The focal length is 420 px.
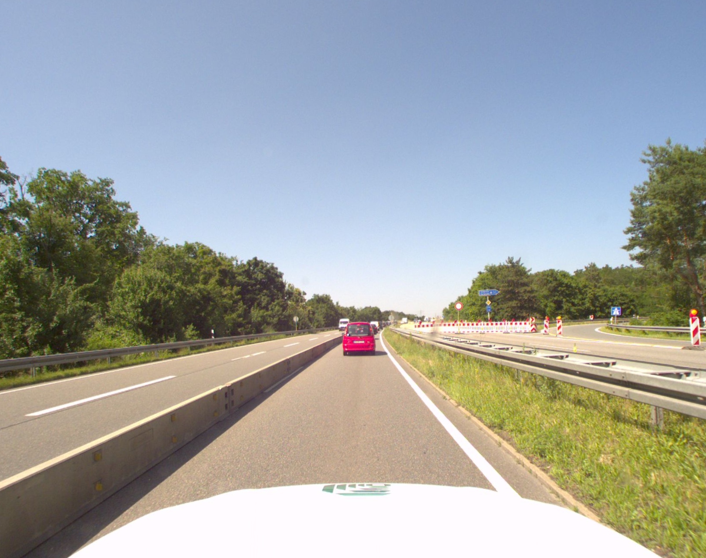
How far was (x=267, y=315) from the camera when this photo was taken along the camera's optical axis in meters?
60.3

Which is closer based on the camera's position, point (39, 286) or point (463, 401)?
point (463, 401)

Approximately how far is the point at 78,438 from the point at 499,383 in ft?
23.5

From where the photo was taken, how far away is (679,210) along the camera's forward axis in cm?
3028

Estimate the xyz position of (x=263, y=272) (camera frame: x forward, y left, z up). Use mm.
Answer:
(70041, 14870, 859)

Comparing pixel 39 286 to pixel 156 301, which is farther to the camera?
pixel 156 301

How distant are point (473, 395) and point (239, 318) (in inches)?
1703

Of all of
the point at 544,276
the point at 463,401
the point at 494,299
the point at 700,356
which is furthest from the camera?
the point at 544,276

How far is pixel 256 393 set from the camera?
29.7ft

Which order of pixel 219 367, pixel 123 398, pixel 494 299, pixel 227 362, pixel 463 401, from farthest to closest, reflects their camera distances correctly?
1. pixel 494 299
2. pixel 227 362
3. pixel 219 367
4. pixel 123 398
5. pixel 463 401

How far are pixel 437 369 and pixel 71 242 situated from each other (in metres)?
36.6

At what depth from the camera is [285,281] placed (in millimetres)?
68196

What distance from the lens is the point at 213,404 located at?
6411 mm

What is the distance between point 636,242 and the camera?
3874 cm

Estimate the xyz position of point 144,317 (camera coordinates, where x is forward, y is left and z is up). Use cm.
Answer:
(2732, 1366, -248)

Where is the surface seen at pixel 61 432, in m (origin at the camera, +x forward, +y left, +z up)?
(5.99, 4.31, -2.24)

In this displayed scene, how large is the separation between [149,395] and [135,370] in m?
6.94

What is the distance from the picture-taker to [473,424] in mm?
6148

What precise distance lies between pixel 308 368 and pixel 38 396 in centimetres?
766

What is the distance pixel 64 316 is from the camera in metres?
18.5

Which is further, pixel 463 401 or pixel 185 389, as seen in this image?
pixel 185 389

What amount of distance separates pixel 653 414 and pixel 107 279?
4793 centimetres

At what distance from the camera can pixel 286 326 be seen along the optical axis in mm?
65089
